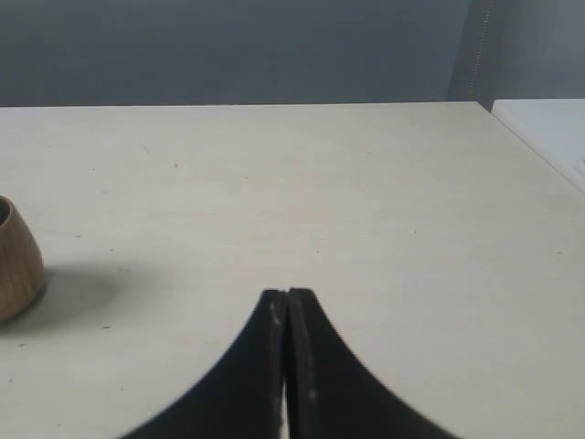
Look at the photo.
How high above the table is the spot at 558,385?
0 mm.
